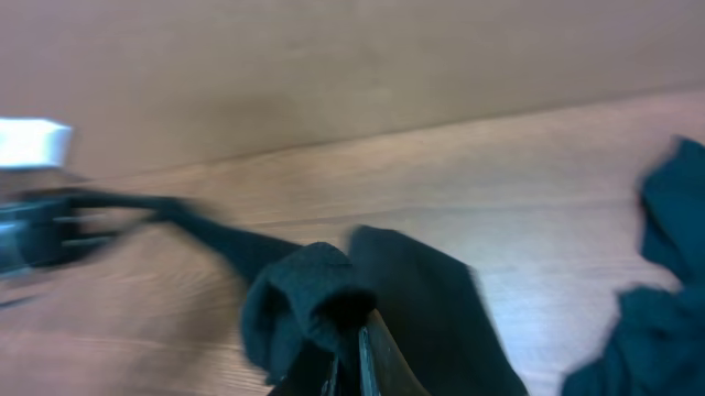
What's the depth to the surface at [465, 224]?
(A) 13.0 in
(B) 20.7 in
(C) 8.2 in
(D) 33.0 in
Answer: (B) 20.7 in
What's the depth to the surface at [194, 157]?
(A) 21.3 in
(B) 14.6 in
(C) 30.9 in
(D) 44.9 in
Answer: (C) 30.9 in
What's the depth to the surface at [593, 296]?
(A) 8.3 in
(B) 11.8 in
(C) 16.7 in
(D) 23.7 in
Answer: (C) 16.7 in
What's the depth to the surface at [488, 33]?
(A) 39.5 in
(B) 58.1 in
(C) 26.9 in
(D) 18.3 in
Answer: (D) 18.3 in
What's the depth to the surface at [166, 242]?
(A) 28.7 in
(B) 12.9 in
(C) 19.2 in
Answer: (A) 28.7 in
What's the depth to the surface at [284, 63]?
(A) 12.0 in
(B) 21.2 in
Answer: (B) 21.2 in
